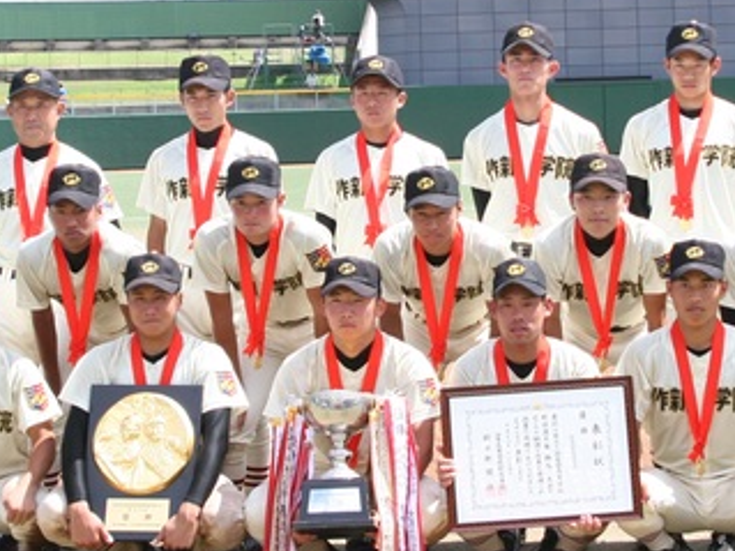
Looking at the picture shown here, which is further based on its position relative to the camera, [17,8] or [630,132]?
[17,8]

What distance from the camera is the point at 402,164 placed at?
8.22 metres

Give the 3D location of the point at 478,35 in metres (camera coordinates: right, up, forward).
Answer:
(2.72, 5.89, 37.99)

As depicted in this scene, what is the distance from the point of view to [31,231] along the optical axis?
821cm

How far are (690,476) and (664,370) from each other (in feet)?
1.51

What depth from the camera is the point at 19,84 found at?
8085mm

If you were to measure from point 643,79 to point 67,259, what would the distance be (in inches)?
1238

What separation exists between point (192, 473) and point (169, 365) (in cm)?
54

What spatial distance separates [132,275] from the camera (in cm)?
665

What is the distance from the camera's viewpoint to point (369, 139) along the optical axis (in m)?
8.29

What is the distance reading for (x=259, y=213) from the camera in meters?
7.28

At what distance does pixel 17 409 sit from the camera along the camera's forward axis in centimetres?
686

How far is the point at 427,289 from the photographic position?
7363 millimetres

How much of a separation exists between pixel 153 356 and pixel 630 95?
93.5ft

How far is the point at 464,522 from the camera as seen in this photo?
6.21 meters

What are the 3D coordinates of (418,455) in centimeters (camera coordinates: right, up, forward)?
(21, -74, 648)

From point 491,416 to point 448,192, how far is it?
3.96 ft

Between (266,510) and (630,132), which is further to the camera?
(630,132)

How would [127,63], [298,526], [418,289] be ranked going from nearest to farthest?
[298,526] < [418,289] < [127,63]

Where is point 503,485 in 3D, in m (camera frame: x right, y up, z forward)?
(0.54, -0.84, 6.23)

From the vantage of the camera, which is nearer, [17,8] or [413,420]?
[413,420]

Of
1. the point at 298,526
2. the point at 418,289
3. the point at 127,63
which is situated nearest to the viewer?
the point at 298,526

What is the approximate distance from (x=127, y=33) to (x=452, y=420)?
148ft
